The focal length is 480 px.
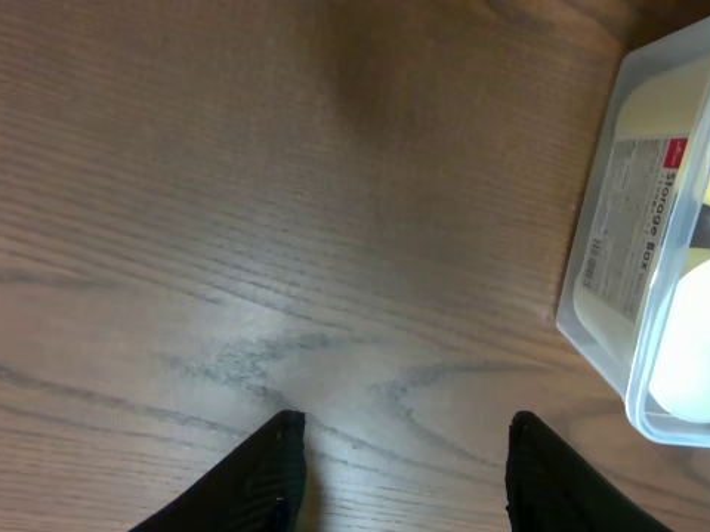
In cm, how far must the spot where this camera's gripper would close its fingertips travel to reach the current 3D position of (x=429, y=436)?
21.8

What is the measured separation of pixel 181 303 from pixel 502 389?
19.4 cm

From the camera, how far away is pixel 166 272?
10.31 inches

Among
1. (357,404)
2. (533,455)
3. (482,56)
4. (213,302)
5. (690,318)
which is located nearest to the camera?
(533,455)

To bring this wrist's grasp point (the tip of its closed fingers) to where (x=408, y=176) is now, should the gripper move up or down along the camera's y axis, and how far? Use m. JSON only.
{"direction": "up", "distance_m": 0.083}

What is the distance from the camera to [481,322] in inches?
11.03

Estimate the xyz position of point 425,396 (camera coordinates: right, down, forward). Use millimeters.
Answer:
(43, 80, 289)

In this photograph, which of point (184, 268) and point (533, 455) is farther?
point (184, 268)

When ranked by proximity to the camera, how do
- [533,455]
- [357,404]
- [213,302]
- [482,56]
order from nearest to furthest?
1. [533,455]
2. [482,56]
3. [213,302]
4. [357,404]

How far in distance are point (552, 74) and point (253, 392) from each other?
24.1cm

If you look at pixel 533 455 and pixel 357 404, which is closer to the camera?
pixel 533 455

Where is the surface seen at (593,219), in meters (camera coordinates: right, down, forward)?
(0.128, -0.025, 0.246)

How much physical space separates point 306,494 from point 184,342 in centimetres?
12.2

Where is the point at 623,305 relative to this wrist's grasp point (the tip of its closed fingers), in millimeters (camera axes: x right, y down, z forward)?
(109, -18, 104)

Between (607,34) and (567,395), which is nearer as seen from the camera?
(607,34)

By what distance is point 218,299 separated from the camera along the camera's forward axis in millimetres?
267

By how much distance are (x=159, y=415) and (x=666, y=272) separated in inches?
10.51

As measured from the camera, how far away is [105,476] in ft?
0.945

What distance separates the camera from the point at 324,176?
25.5 centimetres

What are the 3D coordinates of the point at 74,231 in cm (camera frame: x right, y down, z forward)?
(-14.0, -1.7, 25.4)

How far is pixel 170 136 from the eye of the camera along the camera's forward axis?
24.6 cm

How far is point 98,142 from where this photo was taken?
0.802 feet

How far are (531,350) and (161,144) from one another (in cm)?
23.6

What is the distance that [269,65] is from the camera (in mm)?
240

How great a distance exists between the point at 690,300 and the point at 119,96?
0.274m

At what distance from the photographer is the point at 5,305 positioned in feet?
0.856

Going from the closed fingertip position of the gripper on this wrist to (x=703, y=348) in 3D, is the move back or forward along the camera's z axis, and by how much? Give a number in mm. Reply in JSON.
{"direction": "forward", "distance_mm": 97}
